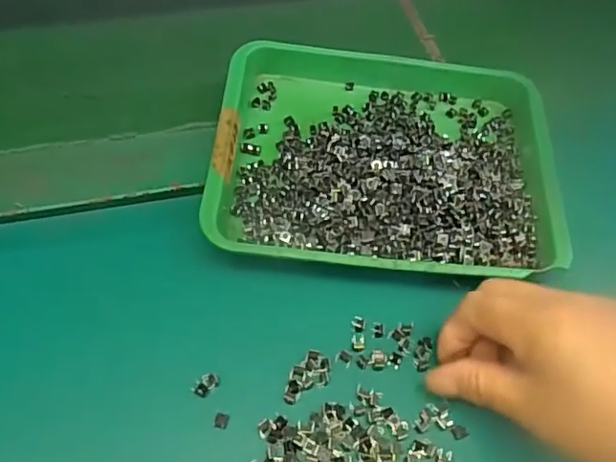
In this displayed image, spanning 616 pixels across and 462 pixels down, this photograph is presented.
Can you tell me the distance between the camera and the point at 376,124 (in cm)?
38.1

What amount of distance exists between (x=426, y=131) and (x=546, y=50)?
1.553 meters

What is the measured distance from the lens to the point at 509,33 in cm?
179.1

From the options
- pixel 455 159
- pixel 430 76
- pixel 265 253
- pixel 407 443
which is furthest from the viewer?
pixel 430 76

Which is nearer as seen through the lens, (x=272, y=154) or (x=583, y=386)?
(x=583, y=386)

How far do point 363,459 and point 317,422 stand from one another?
28 mm

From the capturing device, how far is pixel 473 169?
1.176ft

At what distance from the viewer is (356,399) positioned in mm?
286

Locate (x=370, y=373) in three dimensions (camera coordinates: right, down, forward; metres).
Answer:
(0.033, 0.076, 0.297)

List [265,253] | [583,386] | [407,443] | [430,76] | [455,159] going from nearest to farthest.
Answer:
[583,386] → [407,443] → [265,253] → [455,159] → [430,76]

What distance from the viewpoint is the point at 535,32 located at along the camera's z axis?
178.2cm

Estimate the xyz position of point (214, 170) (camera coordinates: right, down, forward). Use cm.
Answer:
(-5.6, -3.6, 33.4)

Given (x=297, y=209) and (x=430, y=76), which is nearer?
(x=297, y=209)

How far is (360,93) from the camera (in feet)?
1.316

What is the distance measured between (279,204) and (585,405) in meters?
0.196

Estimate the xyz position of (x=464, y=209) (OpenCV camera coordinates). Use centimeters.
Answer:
(9.4, -1.3, 33.5)

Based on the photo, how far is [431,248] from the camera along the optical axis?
0.318 meters

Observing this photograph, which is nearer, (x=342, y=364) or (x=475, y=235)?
(x=342, y=364)

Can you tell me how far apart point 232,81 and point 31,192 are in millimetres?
151

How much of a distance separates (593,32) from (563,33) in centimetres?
8.1

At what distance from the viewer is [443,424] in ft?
0.919

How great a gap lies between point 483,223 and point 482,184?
0.030m

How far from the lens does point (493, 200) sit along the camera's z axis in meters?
0.346
